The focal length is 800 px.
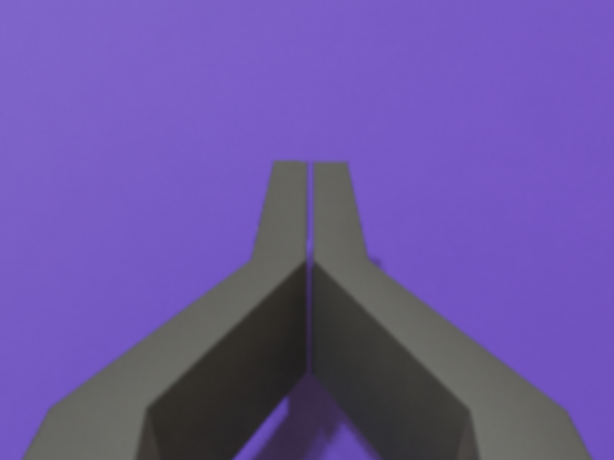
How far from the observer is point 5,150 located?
117 millimetres

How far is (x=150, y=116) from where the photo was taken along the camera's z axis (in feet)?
0.40

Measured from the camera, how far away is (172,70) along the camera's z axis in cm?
12.5

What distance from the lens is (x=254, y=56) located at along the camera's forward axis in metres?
0.13

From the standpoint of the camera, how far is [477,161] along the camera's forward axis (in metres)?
0.14
